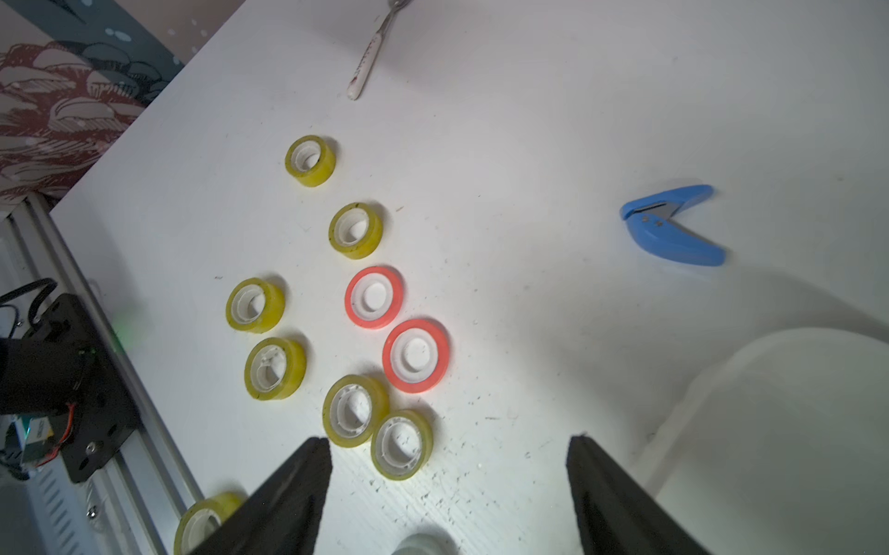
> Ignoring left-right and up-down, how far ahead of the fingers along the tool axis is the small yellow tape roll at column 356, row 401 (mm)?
121 millimeters
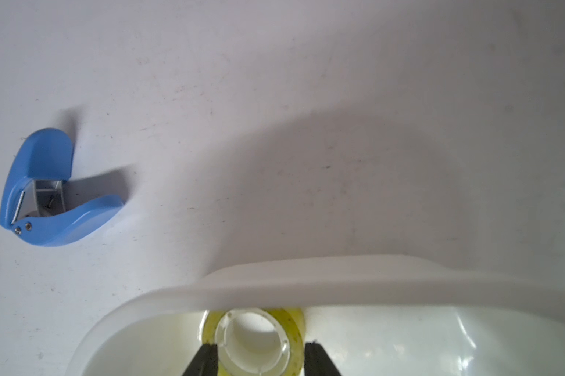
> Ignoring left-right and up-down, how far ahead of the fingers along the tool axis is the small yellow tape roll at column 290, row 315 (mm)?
14 millimeters
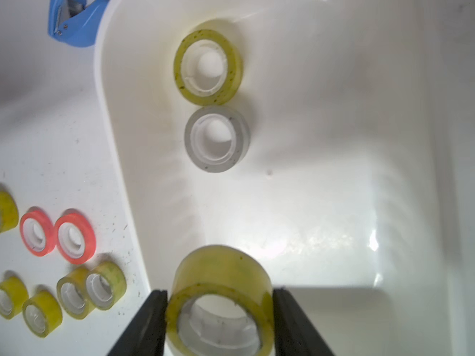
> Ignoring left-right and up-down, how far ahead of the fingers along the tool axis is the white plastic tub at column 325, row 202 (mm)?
82 millimeters
